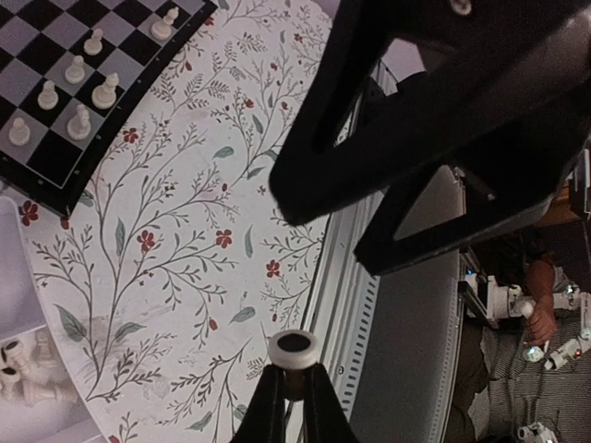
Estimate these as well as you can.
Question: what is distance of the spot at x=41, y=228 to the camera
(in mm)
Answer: 172 mm

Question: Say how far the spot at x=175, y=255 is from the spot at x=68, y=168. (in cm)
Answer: 11.0 cm

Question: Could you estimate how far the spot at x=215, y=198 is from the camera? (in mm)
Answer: 281 mm

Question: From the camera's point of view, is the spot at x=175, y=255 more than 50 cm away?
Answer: no

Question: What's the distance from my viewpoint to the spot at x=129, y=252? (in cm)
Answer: 21.7 cm

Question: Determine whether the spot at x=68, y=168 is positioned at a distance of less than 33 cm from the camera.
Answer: yes

